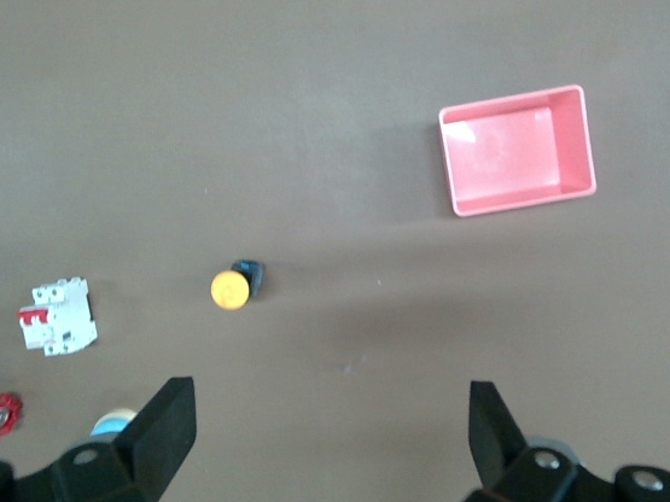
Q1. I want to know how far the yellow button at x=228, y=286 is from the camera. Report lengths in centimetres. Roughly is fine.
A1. It's about 46 centimetres away.

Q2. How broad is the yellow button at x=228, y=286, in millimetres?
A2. Roughly 38 millimetres.

